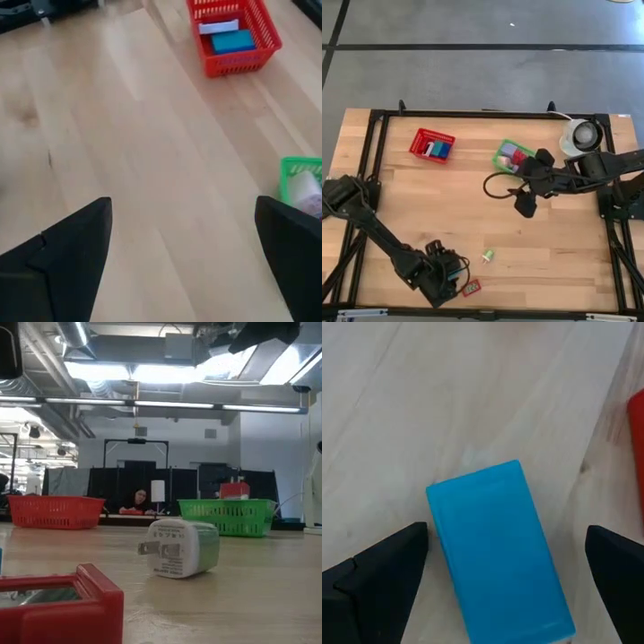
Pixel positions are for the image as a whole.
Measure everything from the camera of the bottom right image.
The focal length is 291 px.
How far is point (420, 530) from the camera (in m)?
0.100
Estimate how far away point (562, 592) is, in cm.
9.3
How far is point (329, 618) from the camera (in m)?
0.051
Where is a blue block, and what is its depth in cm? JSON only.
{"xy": [501, 549], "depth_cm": 9.4}
